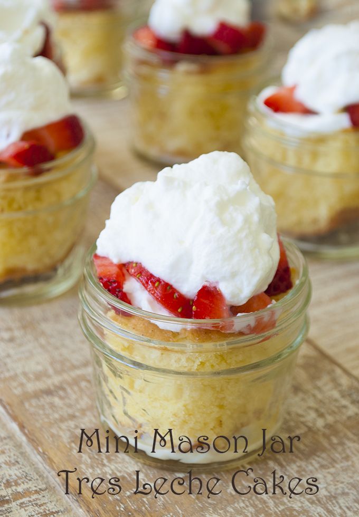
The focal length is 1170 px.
> is the glass jar at x=193, y=372 over 110 mm wide
Reply YES or NO.
NO
> is the dessert in jar at x=193, y=312 over 53 mm wide
Reply YES or NO.
YES
> is the white whipped cream swirl at x=198, y=229 over 100 mm wide
Reply YES or NO.
NO
> Estimate the physical length of the jar rim at x=199, y=323 from the picture. [mm]
70 mm
> Any idea how far the sliced strawberry at x=161, y=290 is from the white whipped cream swirl at x=198, y=229? [mm]
21 mm
